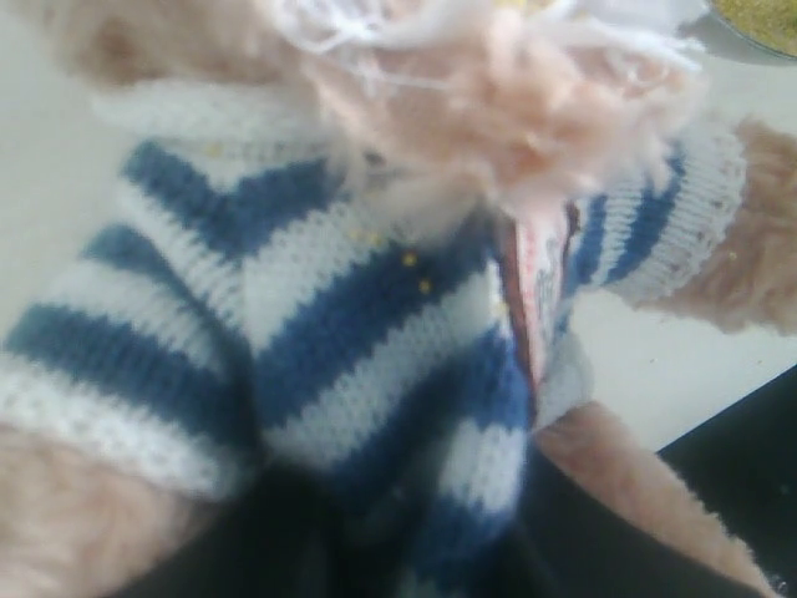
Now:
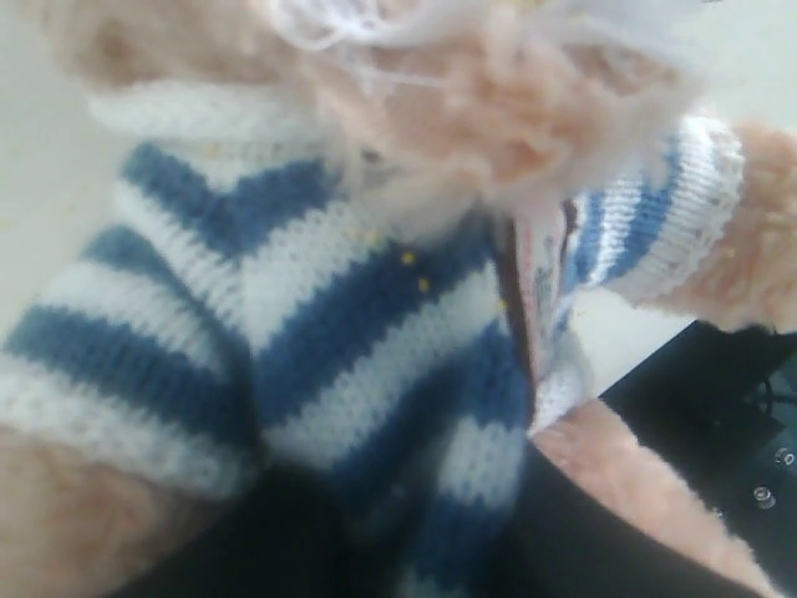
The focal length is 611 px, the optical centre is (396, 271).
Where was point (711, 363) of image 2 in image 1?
[784, 426]
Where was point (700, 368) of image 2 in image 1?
[772, 430]
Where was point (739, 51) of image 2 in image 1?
out of view
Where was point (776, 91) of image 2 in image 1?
out of view
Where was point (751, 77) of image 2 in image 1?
out of view
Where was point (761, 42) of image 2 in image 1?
out of view
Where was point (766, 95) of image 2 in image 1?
out of view
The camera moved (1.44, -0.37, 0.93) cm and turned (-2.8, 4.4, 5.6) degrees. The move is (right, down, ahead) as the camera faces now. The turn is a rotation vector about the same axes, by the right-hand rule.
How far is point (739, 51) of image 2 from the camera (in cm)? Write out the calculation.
Same point in image 1: out of view, so can't triangulate
Estimated depth ~ 28.9 cm
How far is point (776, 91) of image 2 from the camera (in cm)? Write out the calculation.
Same point in image 1: out of view, so can't triangulate
Estimated depth ~ 30.3 cm
